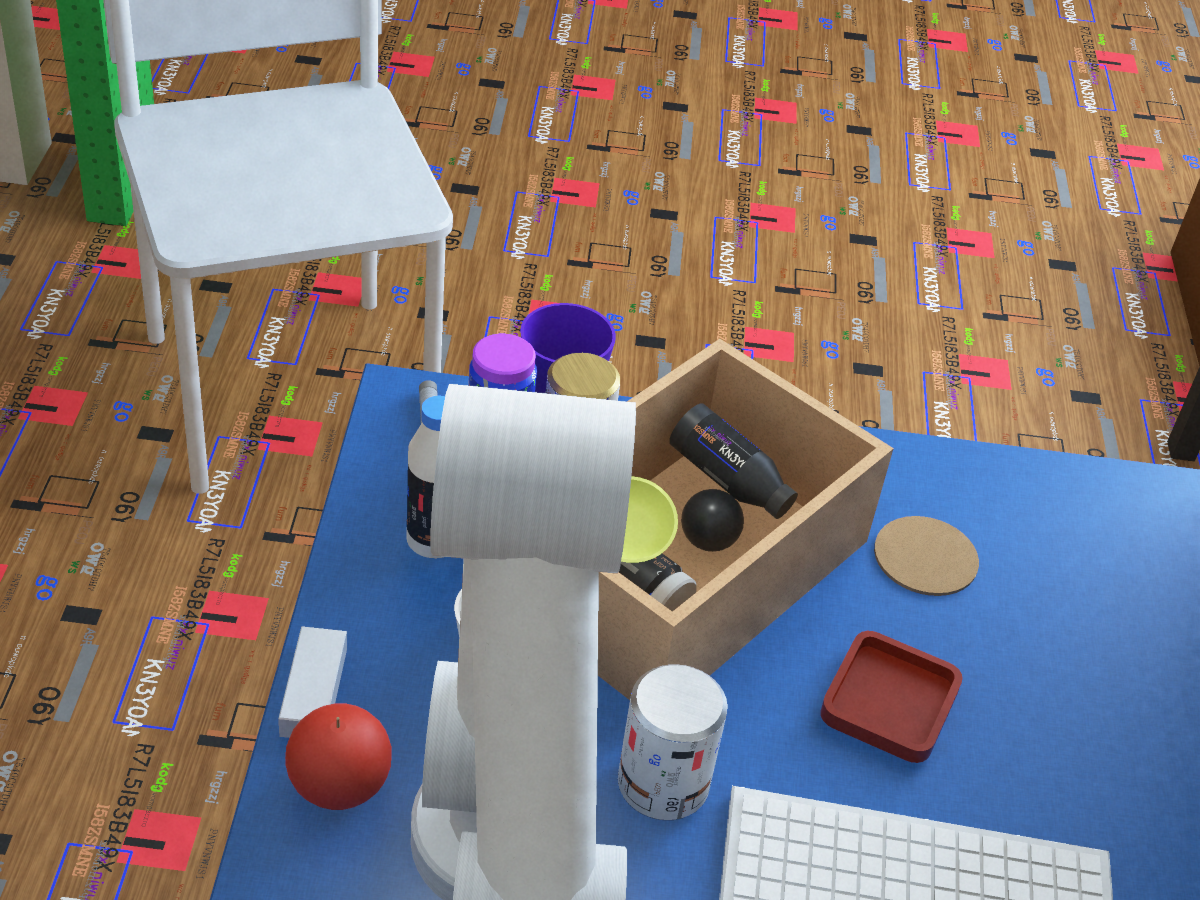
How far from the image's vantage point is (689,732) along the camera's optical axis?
129.1 centimetres

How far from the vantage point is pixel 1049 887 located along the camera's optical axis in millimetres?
1334

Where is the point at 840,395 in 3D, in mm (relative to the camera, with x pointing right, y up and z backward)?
(426, 97, -3062)

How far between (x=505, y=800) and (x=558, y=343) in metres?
0.660

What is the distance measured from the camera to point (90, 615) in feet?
8.362

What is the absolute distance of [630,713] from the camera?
4.311 feet

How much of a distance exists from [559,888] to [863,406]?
200.0 centimetres

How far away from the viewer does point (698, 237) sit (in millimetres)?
3365

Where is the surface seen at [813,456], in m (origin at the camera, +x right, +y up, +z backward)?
(0.196, -0.006, -1.585)

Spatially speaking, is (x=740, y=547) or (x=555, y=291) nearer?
(x=740, y=547)

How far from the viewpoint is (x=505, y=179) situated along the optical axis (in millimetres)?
3447

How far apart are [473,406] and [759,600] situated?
1.676ft

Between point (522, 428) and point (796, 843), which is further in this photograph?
point (796, 843)

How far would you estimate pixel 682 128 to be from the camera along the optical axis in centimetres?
363.9

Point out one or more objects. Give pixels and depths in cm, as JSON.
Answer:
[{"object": "tray", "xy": [891, 696], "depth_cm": 147.2}, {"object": "bottle", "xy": [731, 461], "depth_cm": 154.2}]

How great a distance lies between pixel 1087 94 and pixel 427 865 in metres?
3.089

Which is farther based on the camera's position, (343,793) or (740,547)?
(740,547)

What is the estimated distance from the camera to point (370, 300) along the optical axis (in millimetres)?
3103
